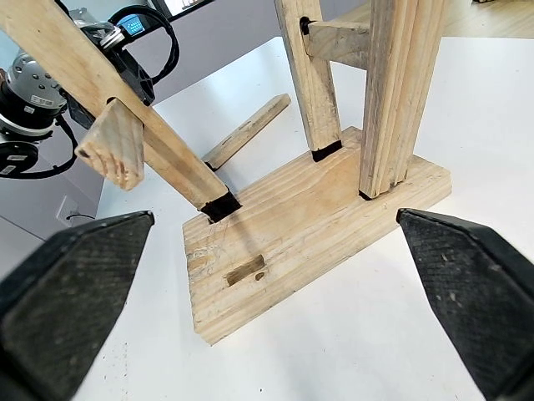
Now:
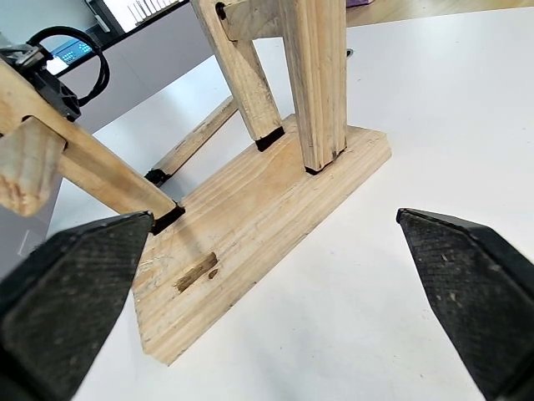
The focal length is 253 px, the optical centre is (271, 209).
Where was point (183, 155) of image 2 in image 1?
[230, 151]
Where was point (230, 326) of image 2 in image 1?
[269, 321]
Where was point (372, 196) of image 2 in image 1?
hidden
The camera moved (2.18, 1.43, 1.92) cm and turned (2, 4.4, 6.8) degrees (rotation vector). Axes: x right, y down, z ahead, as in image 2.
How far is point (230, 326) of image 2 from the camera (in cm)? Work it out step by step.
Match in image 1: (269, 321)
Lens distortion: small
With the camera's turn undone = (269, 321) rotated by (-2, -4.4, -6.8) degrees = (263, 332)
Shift in x = 263 - 230 = 33 px
Pixels from centre = 263 - 271 = -8 px
Depth = (focal length × move right - pixels from centre × move ahead) / shift = (253 × 2.18 - (-8) × 1.92) / 33 = (551.54 - (-15.36)) / 33 = 566.9 / 33 = 17.2 cm
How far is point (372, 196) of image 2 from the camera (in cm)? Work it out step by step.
Match in image 1: hidden, so can't triangulate
Estimated depth ≈ 19.6 cm
